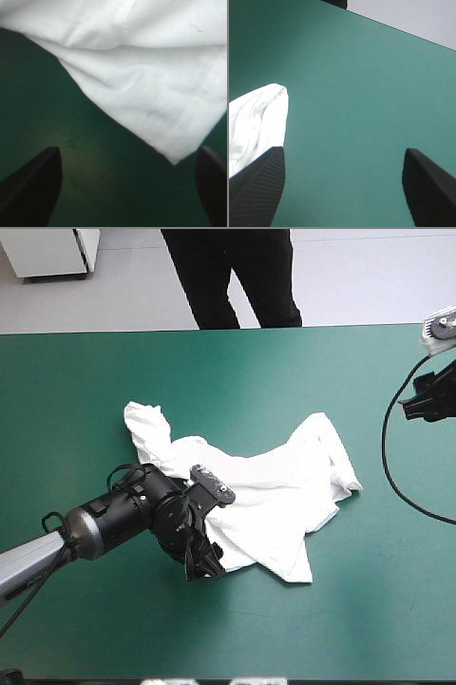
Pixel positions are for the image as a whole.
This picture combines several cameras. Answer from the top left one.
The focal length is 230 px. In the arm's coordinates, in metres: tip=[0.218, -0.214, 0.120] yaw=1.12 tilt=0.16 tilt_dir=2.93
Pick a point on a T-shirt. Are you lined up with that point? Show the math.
T-shirt: at (168, 118)
Where the gripper would land: (132, 137)
Gap right in the picture ≈ 0.023 m
Gap up in the picture ≈ 0.015 m
Picture right, in the arm's axes = (cos(yaw), sin(yaw)) = (cos(1.12), sin(1.12)) = (0.436, 0.900)
Picture up, in the arm's axes = (-sin(yaw), cos(yaw)) = (-0.900, 0.436)
Move = gap right × picture right + gap up × picture up = 0.023 × (0.436, 0.900) + 0.015 × (-0.900, 0.436) = (-0.003, 0.027) m
New position = tip + move = (0.218, -0.214) + (-0.003, 0.027) = (0.215, -0.187) m
Distance to move = √((-0.003)² + 0.027²) = 0.027 m
Lined up (within 0.02 m)? 0.027 ≥ 0.02, so no
